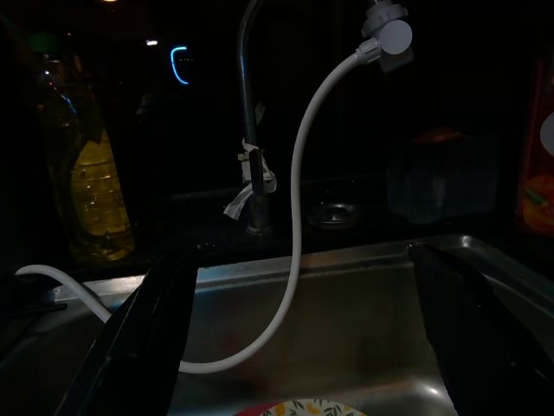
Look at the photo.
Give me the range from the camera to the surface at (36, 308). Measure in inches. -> 14.5 in.
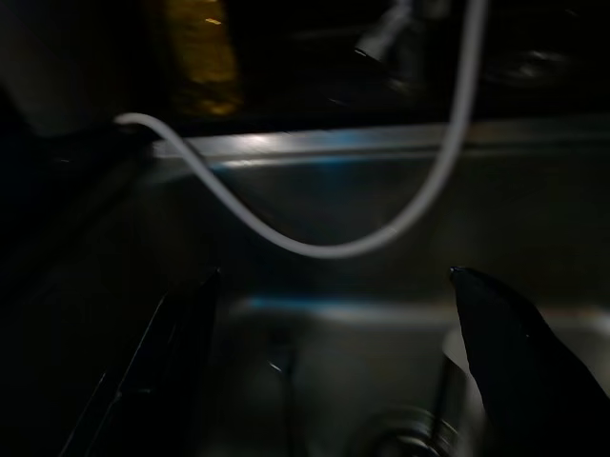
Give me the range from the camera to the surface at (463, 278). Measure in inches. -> 4.0 in.
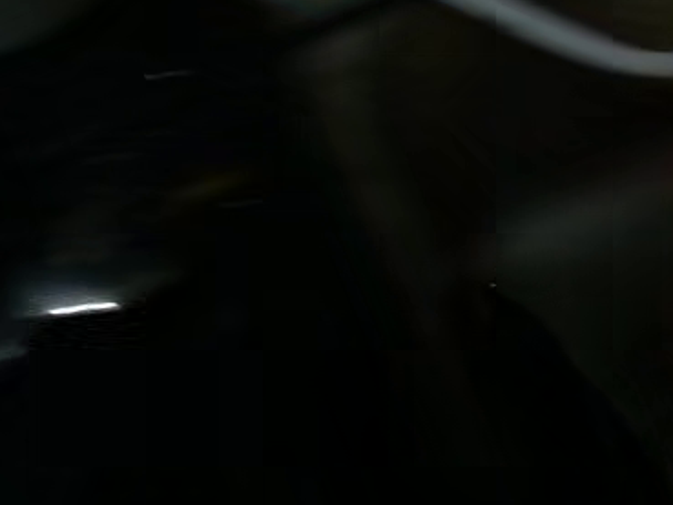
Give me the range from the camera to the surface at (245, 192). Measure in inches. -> 5.9 in.
